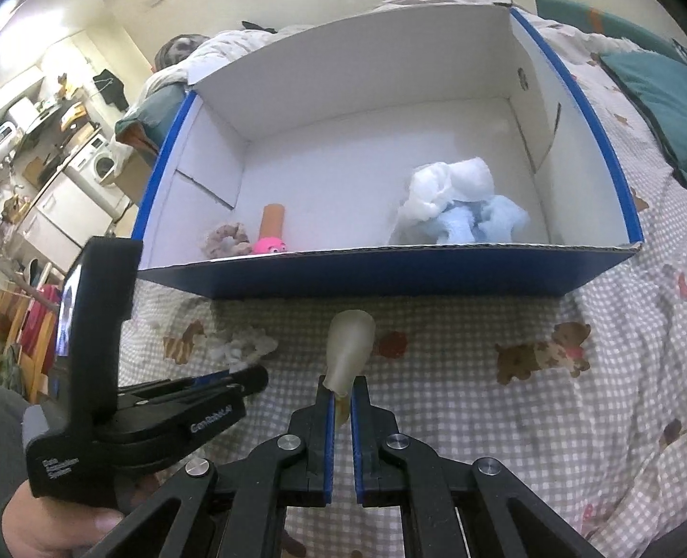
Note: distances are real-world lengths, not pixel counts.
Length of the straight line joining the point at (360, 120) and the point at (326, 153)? 57 mm
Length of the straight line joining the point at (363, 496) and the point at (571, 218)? 200 mm
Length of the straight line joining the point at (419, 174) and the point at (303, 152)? 177 mm
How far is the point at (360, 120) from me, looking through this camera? 295 mm
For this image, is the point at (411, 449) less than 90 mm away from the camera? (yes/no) Yes
